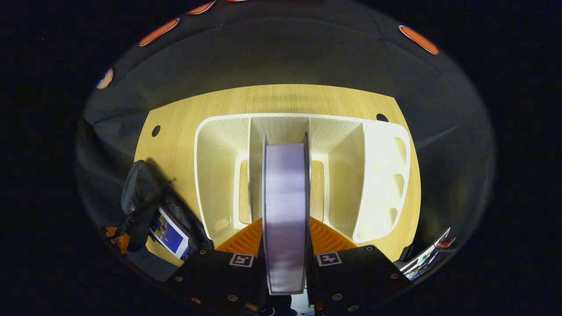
As the crow flies, the book at (285, 210) to the cream bookshelf at (219, 175) is 0.199m.
The surface at (206, 116) sits 0.383m from the camera.
The Euclidean distance from the surface at (291, 205) to the surface at (286, 135) measures 0.151m.
